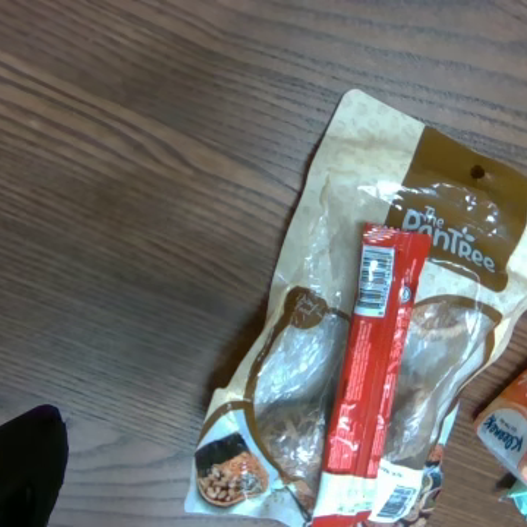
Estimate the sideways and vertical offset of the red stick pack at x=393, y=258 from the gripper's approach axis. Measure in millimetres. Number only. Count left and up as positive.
-39, -23
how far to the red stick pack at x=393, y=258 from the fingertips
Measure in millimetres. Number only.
137
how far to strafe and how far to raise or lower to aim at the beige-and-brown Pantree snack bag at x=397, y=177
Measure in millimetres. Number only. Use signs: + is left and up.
-43, 8
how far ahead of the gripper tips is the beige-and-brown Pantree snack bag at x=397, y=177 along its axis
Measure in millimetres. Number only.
154
